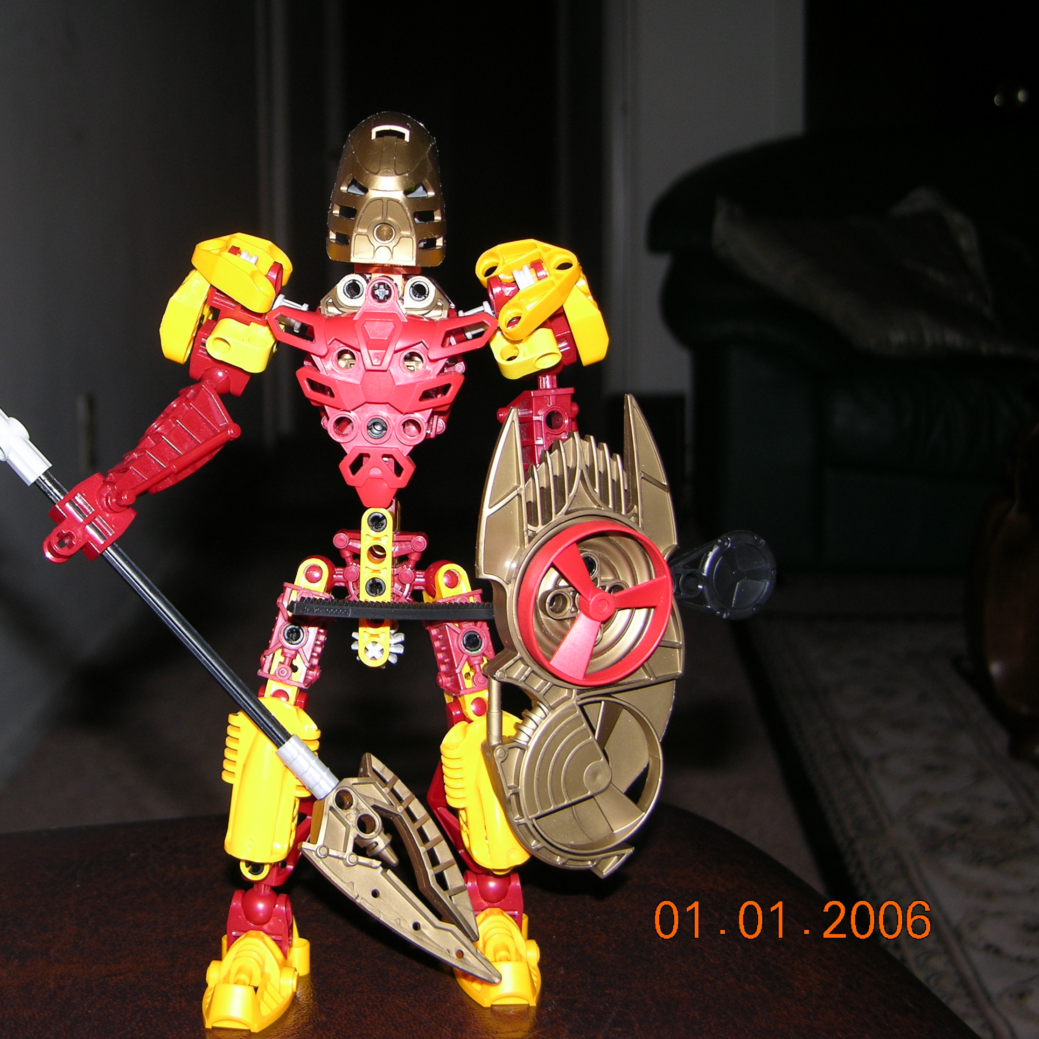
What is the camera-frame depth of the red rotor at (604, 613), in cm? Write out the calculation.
Opposite edges: (597, 518), (597, 686)
Physical size parallel to the image plane ≈ 3.9 cm
Size in the image = 686 - 518 = 168 px
Focal length ≈ 2030 px
Depth = focal length * physical size / size in the image = 2030 * 3.9 / 168 = 47.1 cm
